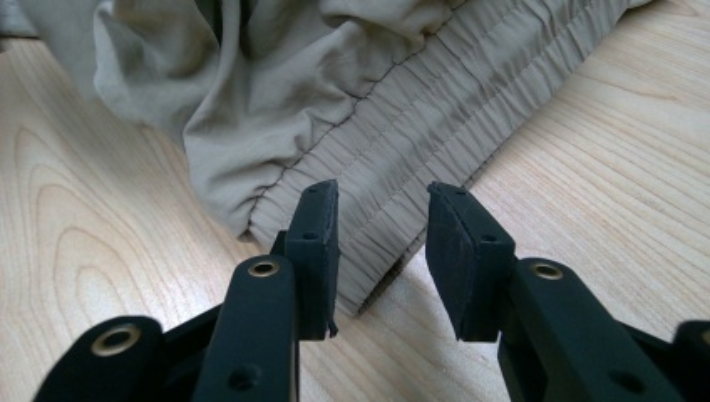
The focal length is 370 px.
The surface at <694, 116> closer than 280 mm to the lens? True or false?
True.
Please determine how far apart the surface at <684, 103> and the surface at <694, 116> are.
~8 mm.
Checking: how far is the surface at <516, 51> from my camera right now?
~149 mm.
The surface at <627, 186>: more than 300 mm from the lens or not? True or false?
False.
please estimate depth for the surface at <684, 103>
~152 mm.
Distance of the surface at <516, 32> from the lens?
~151 mm.
Find the distance between the surface at <345, 79> and the surface at <516, 32>.
~74 mm.
